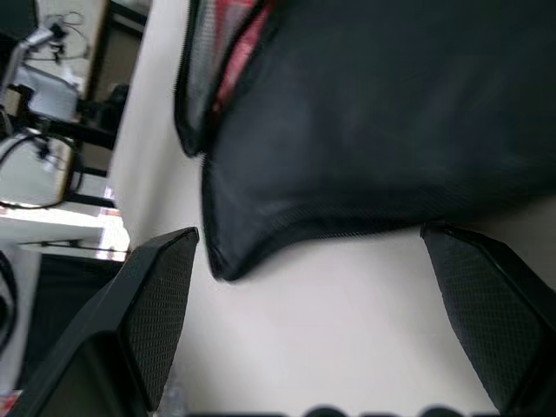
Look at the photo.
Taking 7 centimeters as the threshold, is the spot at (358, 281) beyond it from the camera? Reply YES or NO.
YES
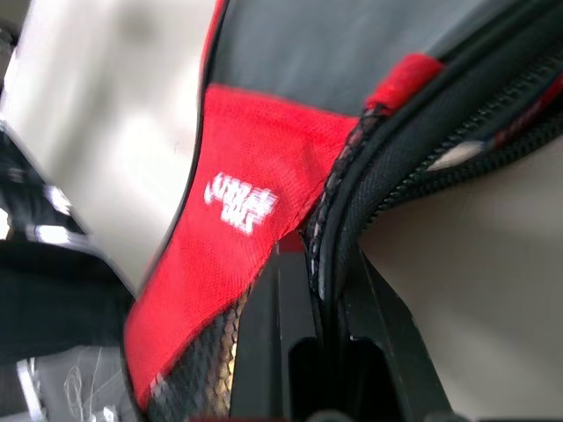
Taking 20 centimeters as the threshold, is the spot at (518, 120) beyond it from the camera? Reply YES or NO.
NO
